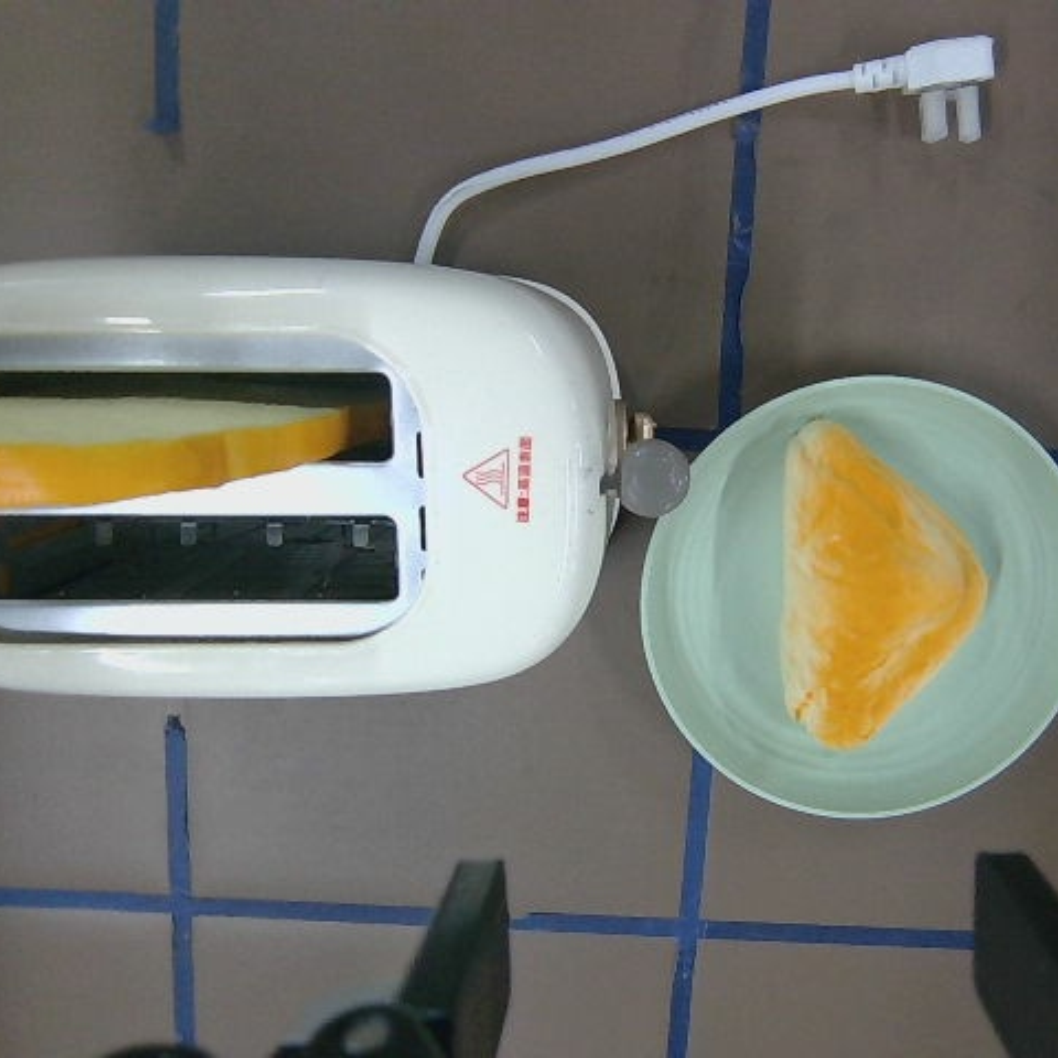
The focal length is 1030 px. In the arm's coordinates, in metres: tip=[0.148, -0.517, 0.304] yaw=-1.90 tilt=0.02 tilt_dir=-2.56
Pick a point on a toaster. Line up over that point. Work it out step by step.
Toaster: at (424, 560)
Going straight down, the gripper lands at: (677, 576)
Offset right in the image: about -0.079 m
Offset up in the image: about 0.031 m
Image right, in the arm's axes = (cos(yaw), sin(yaw)) = (cos(-1.90), sin(-1.90)) = (-0.323, -0.946)
Image up, in the arm's axes = (-sin(yaw), cos(yaw)) = (0.946, -0.323)
Move = offset right * image right + offset up * image up = -0.079 * (-0.323, -0.946) + 0.031 * (0.946, -0.323) = (0.055, 0.065) m
Goal = tip + move = (0.148, -0.517) + (0.055, 0.065) = (0.203, -0.452) m
Length of the move = sqrt(0.055^2 + 0.065^2) = 0.085 m
Lined up to begin with (within 0.02 m)? 0.085 >= 0.02, so no
